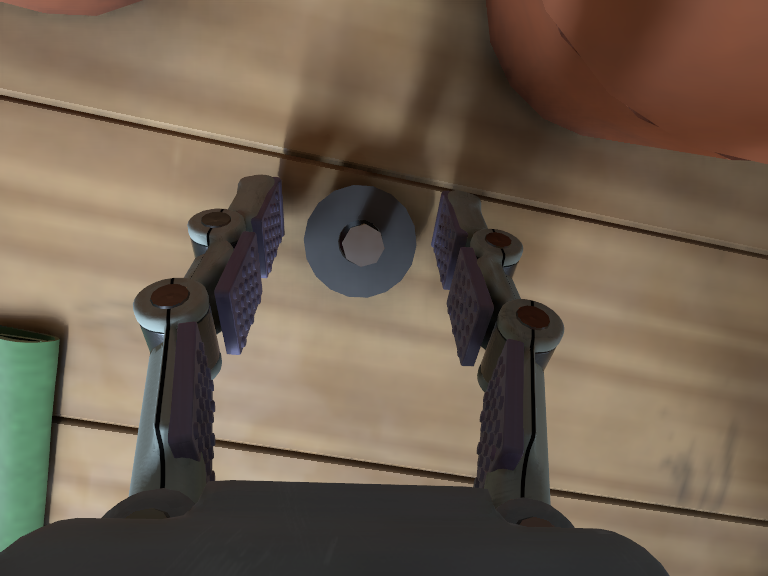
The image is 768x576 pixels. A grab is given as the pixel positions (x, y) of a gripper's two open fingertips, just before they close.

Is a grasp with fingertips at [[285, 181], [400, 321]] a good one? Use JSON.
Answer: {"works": true}

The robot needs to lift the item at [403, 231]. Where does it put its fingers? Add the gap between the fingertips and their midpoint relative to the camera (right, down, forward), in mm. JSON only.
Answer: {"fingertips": [[319, 162], [394, 317]], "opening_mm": 66, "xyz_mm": [-10, -18, 164]}

